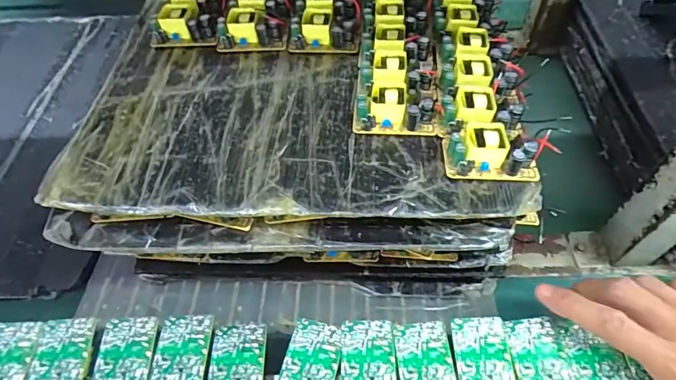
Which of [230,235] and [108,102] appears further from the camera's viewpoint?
[108,102]

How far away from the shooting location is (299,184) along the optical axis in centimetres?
29.6

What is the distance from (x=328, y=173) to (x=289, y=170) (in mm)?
29

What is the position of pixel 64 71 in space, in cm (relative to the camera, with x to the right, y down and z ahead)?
(-39.4, -17.2, 61.4)

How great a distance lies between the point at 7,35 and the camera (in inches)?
26.98

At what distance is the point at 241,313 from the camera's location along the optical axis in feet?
1.304

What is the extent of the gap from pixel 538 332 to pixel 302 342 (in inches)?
6.60

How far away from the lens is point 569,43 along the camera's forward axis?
55.1cm

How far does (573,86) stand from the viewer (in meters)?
0.554

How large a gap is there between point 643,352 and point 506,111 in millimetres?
176

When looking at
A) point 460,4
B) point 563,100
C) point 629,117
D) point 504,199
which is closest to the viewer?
point 504,199

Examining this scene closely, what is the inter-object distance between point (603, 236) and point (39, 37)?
34.38 inches

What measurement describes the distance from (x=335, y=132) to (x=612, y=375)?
25.4 cm

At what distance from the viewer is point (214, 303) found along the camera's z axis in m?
0.404

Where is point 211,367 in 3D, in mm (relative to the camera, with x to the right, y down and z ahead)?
(-88, 123, 295)

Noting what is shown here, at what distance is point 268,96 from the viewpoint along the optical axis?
1.147 ft

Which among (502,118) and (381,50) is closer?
(502,118)

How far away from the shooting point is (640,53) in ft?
1.521

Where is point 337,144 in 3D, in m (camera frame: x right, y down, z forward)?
(0.000, -0.035, 0.315)

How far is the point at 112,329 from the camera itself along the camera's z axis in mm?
314

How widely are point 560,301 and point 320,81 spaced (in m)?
0.250

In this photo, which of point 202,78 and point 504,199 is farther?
point 202,78

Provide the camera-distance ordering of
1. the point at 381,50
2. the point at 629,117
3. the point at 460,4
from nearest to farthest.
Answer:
the point at 381,50, the point at 460,4, the point at 629,117
